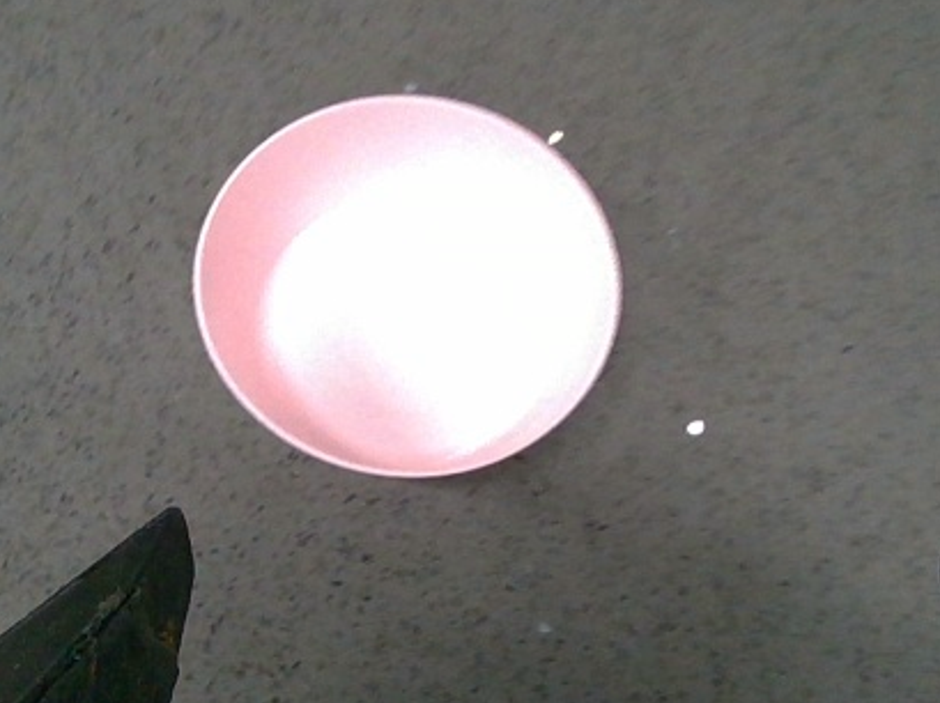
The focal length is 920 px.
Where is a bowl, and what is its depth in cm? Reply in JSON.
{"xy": [407, 260], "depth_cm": 31.0}
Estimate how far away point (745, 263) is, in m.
0.327
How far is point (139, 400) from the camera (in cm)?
28.1
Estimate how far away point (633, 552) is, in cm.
28.2
